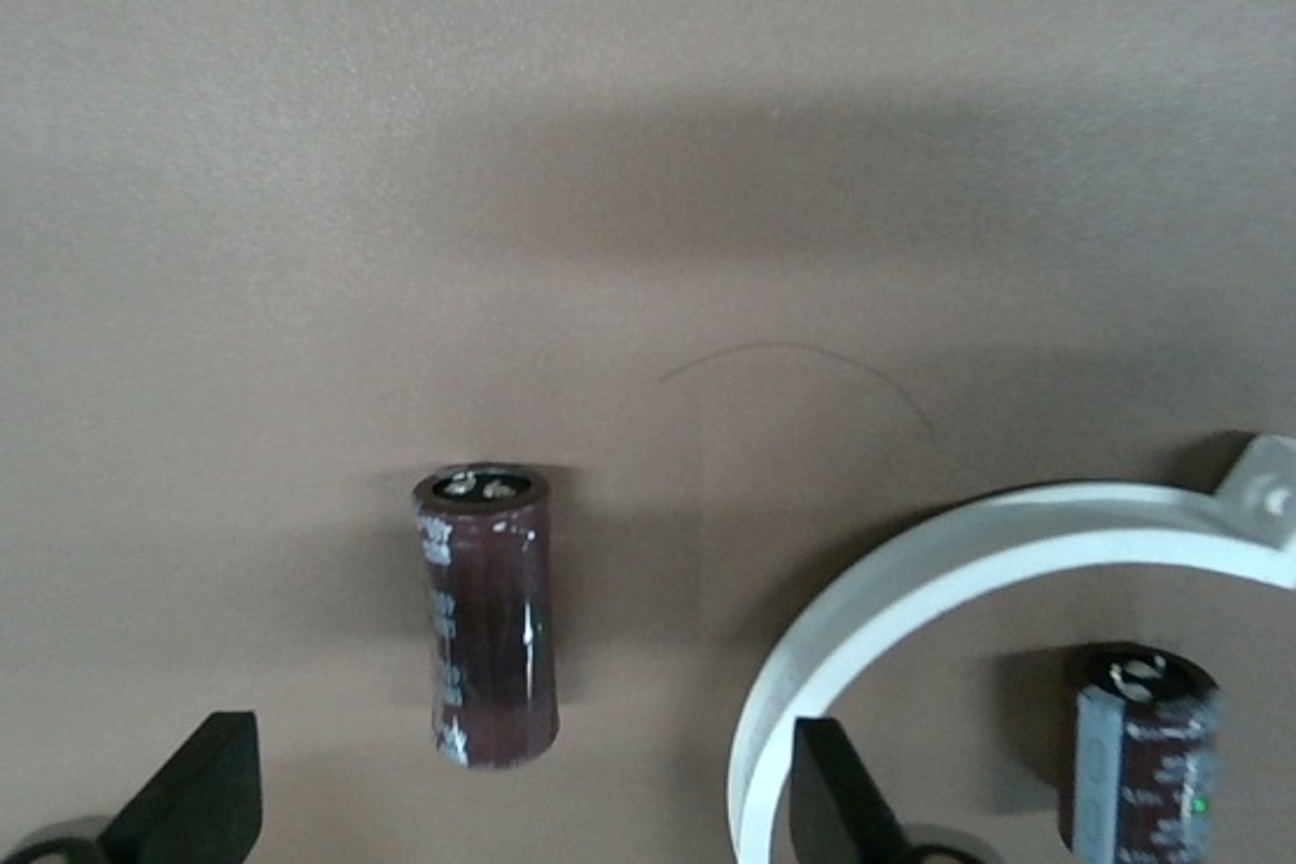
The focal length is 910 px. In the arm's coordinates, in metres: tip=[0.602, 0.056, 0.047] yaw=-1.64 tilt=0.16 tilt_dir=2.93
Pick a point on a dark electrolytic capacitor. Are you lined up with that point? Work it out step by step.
Dark electrolytic capacitor: pixel (486, 612)
Going straight down, the gripper lands at: (537, 675)
Error right in the image ≈ -0.009 m
Error up in the image ≈ 0.017 m
Image right, in the arm's axes = (cos(yaw), sin(yaw)) = (cos(-1.64), sin(-1.64)) = (-0.069, -0.998)
Image up, in the arm's axes = (-sin(yaw), cos(yaw)) = (0.998, -0.069)
Move = error right × image right + error up × image up = -0.009 × (-0.069, -0.998) + 0.017 × (0.998, -0.069) = (0.018, 0.008) m
Goal = tip + move = (0.602, 0.056) + (0.018, 0.008) = (0.620, 0.064) m
Distance to move = √(0.018² + 0.008²) = 0.01970 m
Lined up (within 0.02 m)? 0.01970 < 0.02, so yes
